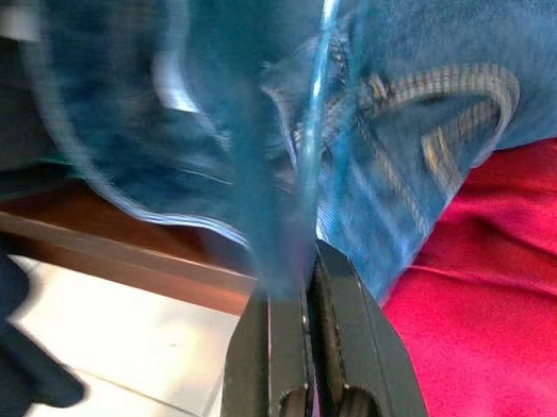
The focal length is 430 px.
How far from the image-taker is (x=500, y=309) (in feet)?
0.571

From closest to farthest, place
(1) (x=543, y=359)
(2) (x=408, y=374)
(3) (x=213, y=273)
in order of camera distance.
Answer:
(2) (x=408, y=374), (1) (x=543, y=359), (3) (x=213, y=273)

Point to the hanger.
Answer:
(313, 151)

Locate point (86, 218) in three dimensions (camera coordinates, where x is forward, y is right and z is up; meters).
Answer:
(0.232, -0.104, -0.006)

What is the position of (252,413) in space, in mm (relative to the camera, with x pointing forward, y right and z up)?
(64, -4, -30)

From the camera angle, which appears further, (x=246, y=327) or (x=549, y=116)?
(x=549, y=116)

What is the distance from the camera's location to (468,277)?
177 mm

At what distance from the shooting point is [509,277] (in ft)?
0.559

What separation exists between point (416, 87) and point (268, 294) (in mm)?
134

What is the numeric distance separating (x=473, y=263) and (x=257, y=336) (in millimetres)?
134

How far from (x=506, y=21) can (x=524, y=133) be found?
0.048 metres

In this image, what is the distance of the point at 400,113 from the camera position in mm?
179

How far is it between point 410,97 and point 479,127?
3.0 centimetres

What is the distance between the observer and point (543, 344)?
0.166 meters

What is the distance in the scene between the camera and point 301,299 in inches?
3.13

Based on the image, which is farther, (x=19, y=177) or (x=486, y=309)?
(x=19, y=177)

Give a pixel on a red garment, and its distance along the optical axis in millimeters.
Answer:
(507,310), 173 millimeters

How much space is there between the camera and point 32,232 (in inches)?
9.43

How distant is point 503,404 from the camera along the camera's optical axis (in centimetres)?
17.1
